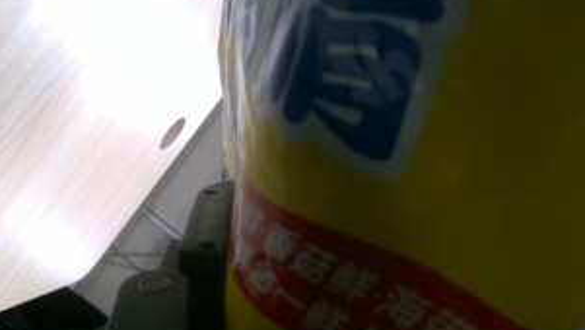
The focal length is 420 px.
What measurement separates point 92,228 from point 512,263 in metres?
0.532

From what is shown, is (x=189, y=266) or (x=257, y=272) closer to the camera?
(x=257, y=272)

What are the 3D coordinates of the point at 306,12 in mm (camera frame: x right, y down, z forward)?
(1, -18, 52)

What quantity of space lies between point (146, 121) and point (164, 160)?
0.164 meters

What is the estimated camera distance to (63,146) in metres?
0.318

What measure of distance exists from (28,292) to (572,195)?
0.546m

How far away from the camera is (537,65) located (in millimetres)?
49

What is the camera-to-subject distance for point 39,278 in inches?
18.08

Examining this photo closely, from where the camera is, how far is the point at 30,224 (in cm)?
35.2

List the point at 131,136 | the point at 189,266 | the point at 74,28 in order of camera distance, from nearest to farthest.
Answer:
the point at 189,266
the point at 74,28
the point at 131,136

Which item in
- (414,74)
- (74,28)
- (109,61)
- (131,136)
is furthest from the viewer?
(131,136)

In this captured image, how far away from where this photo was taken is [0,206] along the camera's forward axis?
0.964 feet

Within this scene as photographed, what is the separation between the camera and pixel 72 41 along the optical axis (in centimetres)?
25.1

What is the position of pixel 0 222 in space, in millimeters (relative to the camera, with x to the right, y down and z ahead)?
(-230, 45, 308)

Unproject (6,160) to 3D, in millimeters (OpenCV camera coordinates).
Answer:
(-192, -4, 265)

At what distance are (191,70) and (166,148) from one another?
0.469 ft

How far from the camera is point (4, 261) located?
355 mm

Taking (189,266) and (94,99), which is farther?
(94,99)

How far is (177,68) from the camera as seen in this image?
42.5 cm

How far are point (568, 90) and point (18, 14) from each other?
0.235 meters

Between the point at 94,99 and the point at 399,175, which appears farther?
the point at 94,99

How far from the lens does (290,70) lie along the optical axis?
54 mm

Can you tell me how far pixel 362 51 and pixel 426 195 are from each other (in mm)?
19
